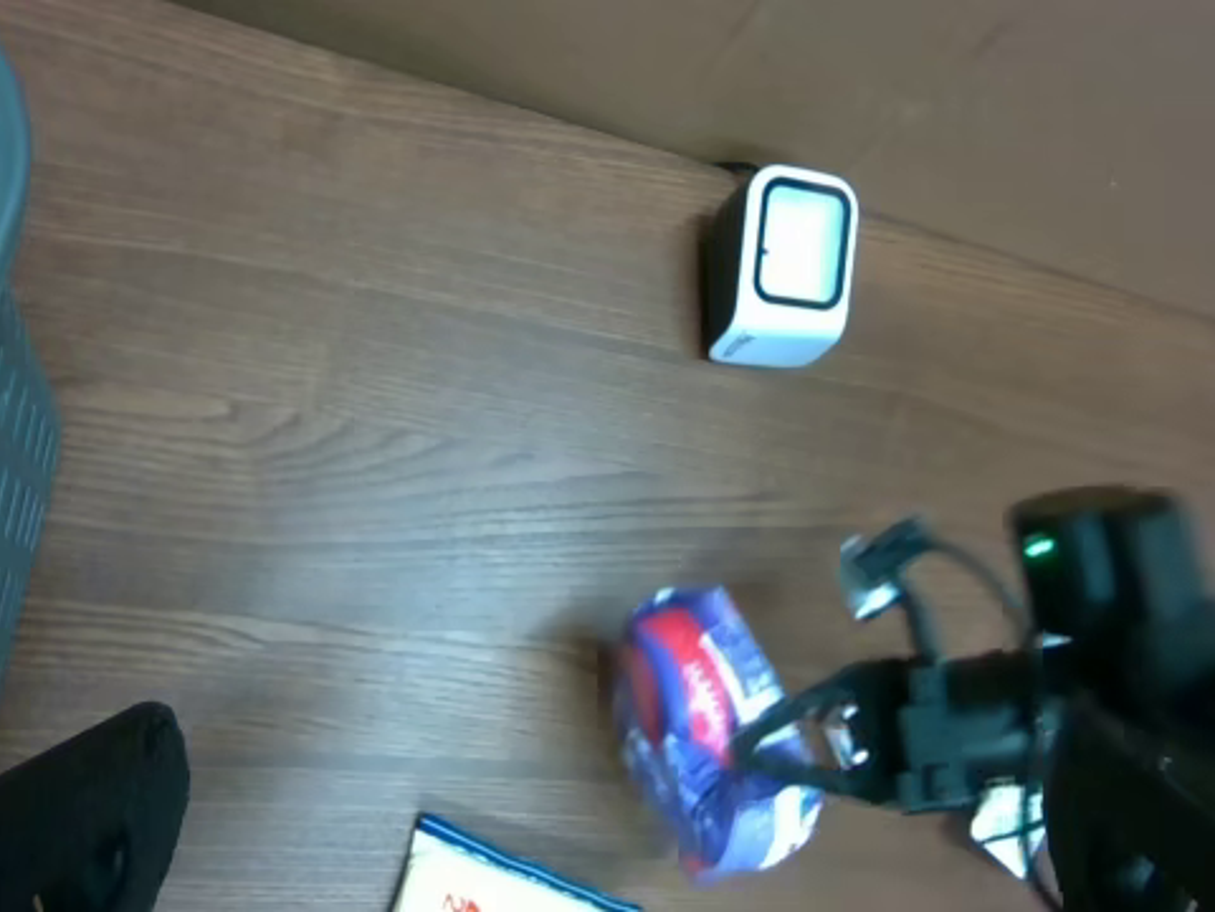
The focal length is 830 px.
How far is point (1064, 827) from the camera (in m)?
0.089
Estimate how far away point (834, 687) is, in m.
0.390
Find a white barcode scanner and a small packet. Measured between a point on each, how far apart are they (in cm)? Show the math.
White barcode scanner: pixel (780, 244), depth ~ 55.5 cm
Small packet: pixel (702, 685), depth ~ 42.3 cm
Offset across the image ~ 27.0 cm
Depth offset = 55.5 - 42.3 = 13.2 cm
Distance = sqrt(offset across the image**2 + depth offset**2) = sqrt(27.0**2 + 13.2**2) = 30.1 cm
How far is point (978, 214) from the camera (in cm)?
69.4
